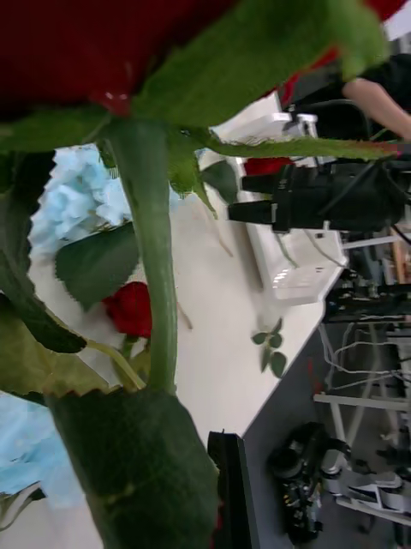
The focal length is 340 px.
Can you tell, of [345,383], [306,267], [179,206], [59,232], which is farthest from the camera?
[345,383]

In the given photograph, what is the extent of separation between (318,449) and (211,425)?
2.068m

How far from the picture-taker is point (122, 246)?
319 mm

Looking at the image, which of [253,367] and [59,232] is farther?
[253,367]

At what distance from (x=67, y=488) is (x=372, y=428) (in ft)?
13.189

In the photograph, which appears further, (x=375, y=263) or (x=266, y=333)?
(x=375, y=263)

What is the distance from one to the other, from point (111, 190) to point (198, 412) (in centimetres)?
36.3

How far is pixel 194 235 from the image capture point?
0.558 meters

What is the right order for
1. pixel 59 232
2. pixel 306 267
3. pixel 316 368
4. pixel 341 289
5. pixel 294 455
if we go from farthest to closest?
pixel 316 368 → pixel 294 455 → pixel 341 289 → pixel 306 267 → pixel 59 232

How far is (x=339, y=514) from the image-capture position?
2750mm

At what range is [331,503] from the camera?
8.674ft

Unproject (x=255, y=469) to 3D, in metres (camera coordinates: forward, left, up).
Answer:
(1.939, -0.302, -1.134)

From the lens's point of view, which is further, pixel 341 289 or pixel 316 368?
pixel 316 368

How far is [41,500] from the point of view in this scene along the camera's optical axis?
1.058 feet

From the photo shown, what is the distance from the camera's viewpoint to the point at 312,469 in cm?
211.1

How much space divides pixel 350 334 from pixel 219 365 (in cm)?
329.2

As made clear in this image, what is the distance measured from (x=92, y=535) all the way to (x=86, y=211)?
1.127 feet

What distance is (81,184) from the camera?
31.5cm

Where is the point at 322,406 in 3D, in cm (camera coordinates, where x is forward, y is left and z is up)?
(277.6, -98.6, -109.2)

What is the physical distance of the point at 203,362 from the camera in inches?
21.08

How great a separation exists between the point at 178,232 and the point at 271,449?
6.593ft

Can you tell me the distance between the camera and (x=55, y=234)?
0.324 metres

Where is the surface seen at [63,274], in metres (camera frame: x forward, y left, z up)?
(0.306, 0.128, 0.001)
